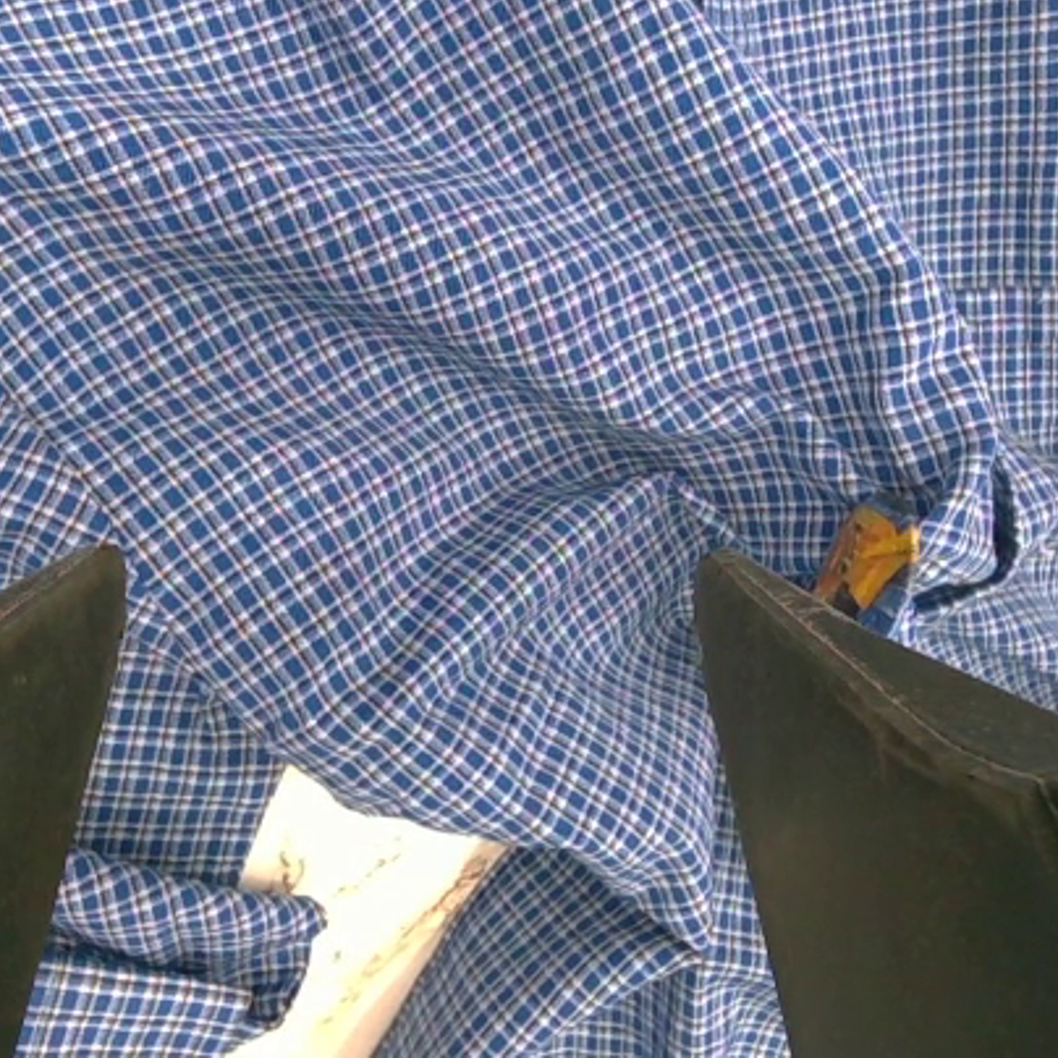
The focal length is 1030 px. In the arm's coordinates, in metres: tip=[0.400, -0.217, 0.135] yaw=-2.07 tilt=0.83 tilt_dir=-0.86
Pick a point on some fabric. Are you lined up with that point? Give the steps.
Fabric: at (428, 221)
Going straight down, the gripper lands at: (278, 484)
Offset right in the picture ≈ 0.033 m
Offset up in the picture ≈ 0.058 m
Picture right, in the arm's axes = (cos(yaw), sin(yaw)) = (cos(-2.07), sin(-2.07)) = (-0.479, -0.878)
Picture up, in the arm's axes = (-sin(yaw), cos(yaw)) = (0.878, -0.479)
Move = offset right · picture right + offset up · picture up = 0.033 · (-0.479, -0.878) + 0.058 · (0.878, -0.479) = (0.035, -0.057) m
Target = tip + move = (0.400, -0.217) + (0.035, -0.057) = (0.435, -0.274) m
Length of the move = √(0.035² + (-0.057)²) = 0.067 m
Lined up (within 0.02 m)? 0.067 ≥ 0.02, so no
